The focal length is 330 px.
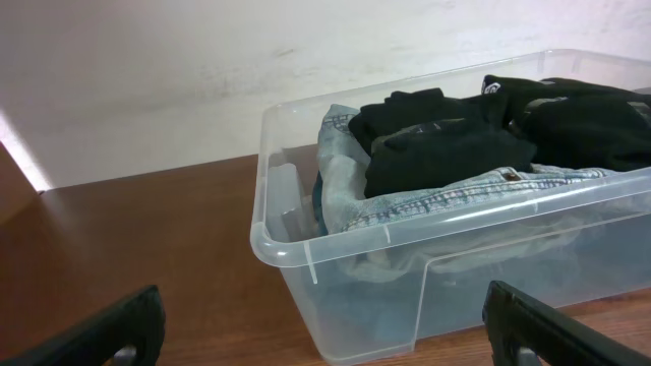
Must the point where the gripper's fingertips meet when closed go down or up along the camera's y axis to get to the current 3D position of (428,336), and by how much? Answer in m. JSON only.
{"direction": "down", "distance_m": 0.085}

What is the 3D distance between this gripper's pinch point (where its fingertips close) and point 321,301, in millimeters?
115

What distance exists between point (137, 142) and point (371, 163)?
52.7 centimetres

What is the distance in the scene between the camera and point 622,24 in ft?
1.790

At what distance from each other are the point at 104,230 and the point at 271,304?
1.057 ft

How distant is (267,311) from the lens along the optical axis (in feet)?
0.999

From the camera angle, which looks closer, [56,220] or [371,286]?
[371,286]

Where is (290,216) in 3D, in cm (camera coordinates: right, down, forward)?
(-2.9, 2.5, 26.1)

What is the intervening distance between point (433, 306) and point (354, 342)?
0.204 feet

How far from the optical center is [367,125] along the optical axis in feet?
1.018

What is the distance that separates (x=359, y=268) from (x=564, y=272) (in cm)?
15.4

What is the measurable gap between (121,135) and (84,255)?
255 millimetres

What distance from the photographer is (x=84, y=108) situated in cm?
56.9

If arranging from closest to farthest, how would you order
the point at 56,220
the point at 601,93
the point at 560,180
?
the point at 560,180 < the point at 601,93 < the point at 56,220

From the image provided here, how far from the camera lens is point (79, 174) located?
24.90 inches

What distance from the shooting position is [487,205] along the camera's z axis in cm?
17.5

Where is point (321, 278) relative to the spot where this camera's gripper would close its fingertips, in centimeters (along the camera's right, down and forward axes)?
(-0.2, 2.1, 9.6)

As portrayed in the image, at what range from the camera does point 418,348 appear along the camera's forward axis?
0.251m

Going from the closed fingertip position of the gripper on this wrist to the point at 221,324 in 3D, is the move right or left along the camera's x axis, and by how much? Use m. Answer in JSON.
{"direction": "left", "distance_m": 0.095}

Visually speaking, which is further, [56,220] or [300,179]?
[56,220]

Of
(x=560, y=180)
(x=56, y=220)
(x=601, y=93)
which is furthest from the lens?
(x=56, y=220)

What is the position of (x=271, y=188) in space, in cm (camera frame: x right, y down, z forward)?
(-4.1, 0.3, 24.3)

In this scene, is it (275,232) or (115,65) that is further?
(115,65)

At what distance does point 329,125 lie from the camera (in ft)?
1.175

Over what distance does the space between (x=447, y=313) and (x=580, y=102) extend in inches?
7.95

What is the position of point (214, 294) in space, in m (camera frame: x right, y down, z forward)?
(-0.114, 0.112, 0.334)

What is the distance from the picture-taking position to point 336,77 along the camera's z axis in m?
0.565
